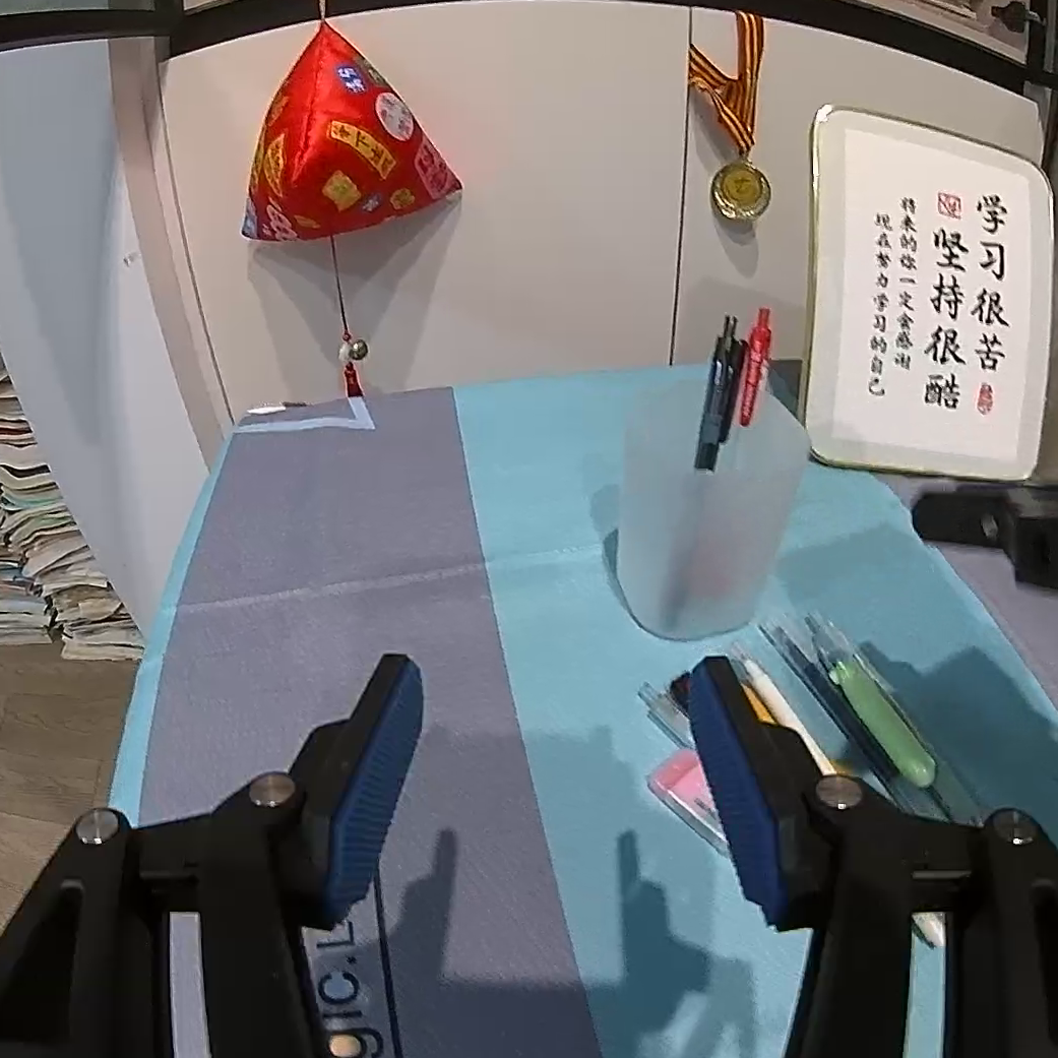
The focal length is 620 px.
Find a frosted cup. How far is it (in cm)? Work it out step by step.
Location: (698, 539)
Edges: (620, 494), (784, 527)
Apparent size = sqrt((784 - 620)^2 + (527 - 494)^2) = 167 px
Actual size ≈ 6.8 cm
Distance from the camera = focal length * actual size / apparent size = 620 * 6.8 / 167 = 25.2 cm
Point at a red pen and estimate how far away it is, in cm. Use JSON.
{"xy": [760, 336], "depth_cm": 24.5}
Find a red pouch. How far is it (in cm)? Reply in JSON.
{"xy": [343, 153], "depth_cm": 38.2}
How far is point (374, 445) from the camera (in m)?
0.39
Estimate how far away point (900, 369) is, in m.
0.35
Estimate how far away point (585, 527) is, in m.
0.33
